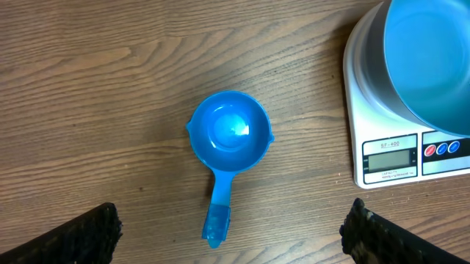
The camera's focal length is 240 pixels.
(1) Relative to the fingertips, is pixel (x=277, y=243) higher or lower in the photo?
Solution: lower
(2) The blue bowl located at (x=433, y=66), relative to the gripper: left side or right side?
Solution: right
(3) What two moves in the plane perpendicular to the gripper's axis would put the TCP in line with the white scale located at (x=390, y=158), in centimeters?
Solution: 18.8 cm right, 8.3 cm down
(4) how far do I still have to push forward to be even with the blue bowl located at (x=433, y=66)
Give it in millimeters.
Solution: 196 mm
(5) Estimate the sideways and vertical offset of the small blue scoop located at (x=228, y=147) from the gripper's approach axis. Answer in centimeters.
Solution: 0.9 cm left, 7.5 cm down
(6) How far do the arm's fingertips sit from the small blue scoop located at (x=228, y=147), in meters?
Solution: 0.204 m
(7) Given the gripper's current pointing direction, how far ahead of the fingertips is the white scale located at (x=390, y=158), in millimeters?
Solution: 174 mm
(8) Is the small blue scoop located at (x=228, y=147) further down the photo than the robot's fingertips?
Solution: no
